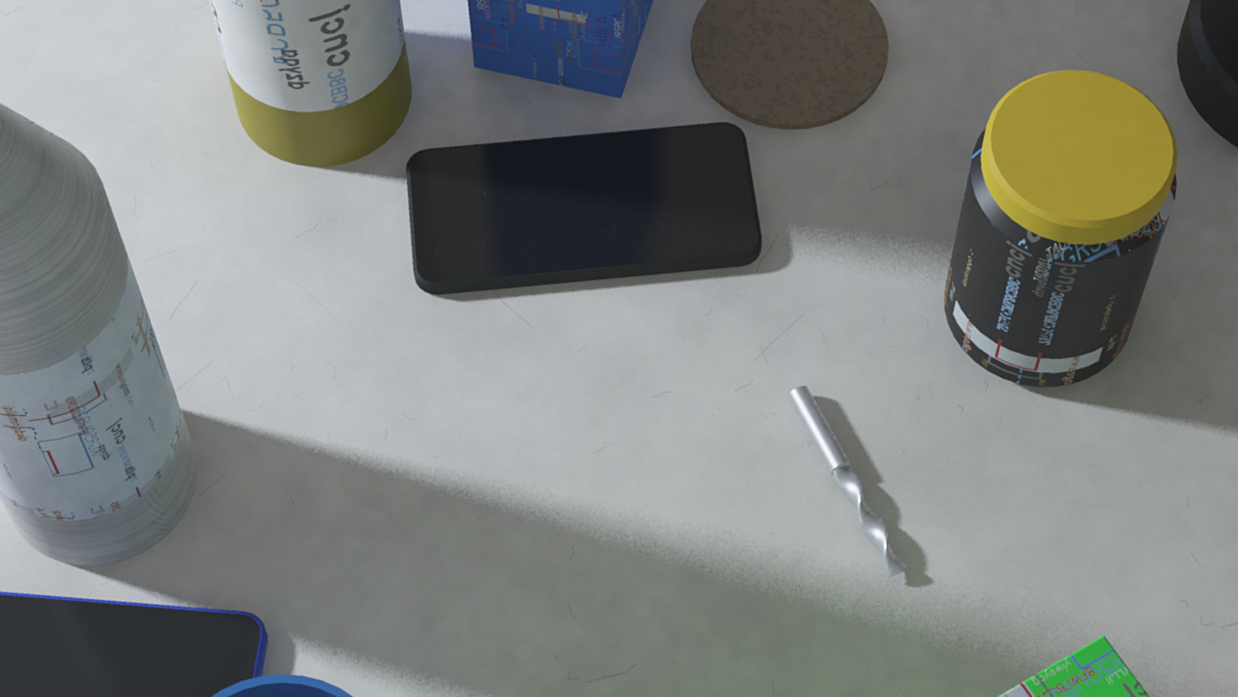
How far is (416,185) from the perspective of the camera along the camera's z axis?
40.06 inches

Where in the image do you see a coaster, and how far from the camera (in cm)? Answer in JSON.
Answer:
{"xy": [790, 58], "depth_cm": 105.4}

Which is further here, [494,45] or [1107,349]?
[494,45]

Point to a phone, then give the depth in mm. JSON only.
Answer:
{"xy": [582, 208], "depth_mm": 1011}

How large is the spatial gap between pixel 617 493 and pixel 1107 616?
194 millimetres

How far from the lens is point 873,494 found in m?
0.953

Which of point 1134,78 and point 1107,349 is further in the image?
point 1134,78

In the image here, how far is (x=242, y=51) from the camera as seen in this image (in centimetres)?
97.5

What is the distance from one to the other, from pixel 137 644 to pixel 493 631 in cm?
13.4

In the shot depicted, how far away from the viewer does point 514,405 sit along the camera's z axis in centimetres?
97.4

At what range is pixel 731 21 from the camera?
3.491 ft

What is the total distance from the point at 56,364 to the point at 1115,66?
487 mm

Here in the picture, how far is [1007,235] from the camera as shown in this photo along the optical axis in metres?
0.893

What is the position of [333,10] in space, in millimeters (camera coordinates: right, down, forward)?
(-111, -131, 947)

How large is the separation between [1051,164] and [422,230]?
268mm

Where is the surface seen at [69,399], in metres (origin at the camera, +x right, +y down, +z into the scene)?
(-0.188, 0.017, 0.833)

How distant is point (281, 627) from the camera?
3.040ft

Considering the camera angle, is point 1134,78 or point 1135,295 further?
point 1134,78

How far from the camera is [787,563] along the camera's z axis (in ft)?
3.077
